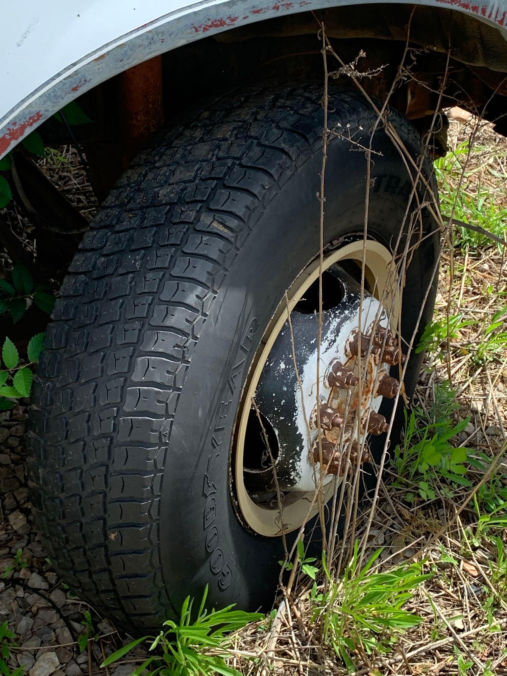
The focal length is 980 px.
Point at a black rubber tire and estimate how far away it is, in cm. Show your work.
Location: (194, 342)
Edges: (85, 597), (300, 86)
Apparent size = √((300 - 85)² + (597 - 86)²) = 554 px
Physical size ≈ 66.6 cm
Depth = focal length × physical size / apparent size = 980 × 66.6 / 554 = 117.8 cm
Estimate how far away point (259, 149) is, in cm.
120.0
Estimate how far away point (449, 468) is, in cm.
164.0
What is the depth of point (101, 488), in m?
1.146
